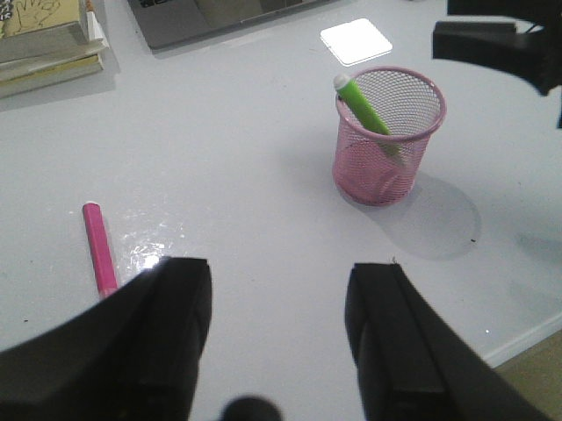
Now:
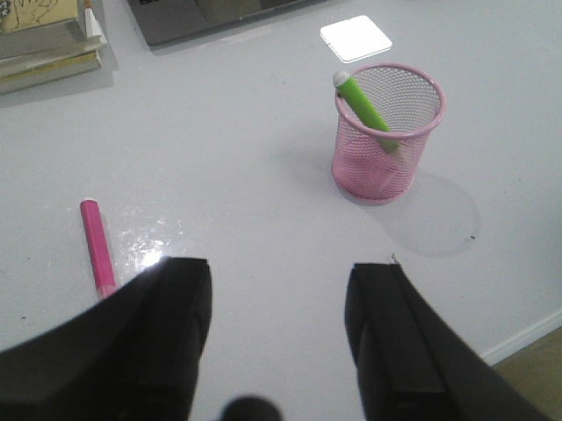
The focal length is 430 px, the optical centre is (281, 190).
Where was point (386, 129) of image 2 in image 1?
[387, 132]
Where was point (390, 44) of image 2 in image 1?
[390, 47]
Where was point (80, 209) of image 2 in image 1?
[82, 212]
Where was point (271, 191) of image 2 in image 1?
[272, 194]
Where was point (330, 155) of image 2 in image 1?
[331, 158]
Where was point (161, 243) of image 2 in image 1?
[162, 246]
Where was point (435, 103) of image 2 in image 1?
[436, 107]
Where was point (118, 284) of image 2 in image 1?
[119, 286]
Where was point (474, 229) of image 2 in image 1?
[475, 232]
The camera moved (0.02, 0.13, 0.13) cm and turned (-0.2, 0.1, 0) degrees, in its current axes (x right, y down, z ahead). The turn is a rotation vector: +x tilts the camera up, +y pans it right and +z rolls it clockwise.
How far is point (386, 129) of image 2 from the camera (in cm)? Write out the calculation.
Match in image 1: (387, 132)
Lens distortion: small
With the camera's turn undone = (387, 132) rotated by (0.2, -0.1, 0) degrees = (386, 130)
Parallax in y = 130 - 129 = 1 px, too small to triangulate
Depth by eye ≈ 38.1 cm
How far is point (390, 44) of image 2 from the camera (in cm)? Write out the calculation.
Match in image 1: (390, 47)
Lens distortion: small
With the camera's turn undone = (390, 47) rotated by (0.2, -0.1, 0) degrees = (389, 45)
Parallax in x = 389 - 390 = -1 px, too small to triangulate
Depth by eye ≈ 55.0 cm
